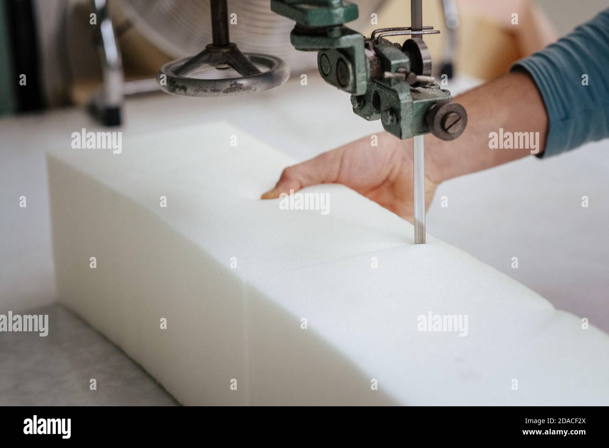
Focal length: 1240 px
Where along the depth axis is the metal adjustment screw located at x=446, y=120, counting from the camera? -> 99 cm.
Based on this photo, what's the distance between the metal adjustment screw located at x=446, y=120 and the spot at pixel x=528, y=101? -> 37 cm.
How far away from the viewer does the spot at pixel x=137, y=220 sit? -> 121 cm.
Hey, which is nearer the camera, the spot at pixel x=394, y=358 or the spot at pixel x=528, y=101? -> The spot at pixel x=394, y=358.
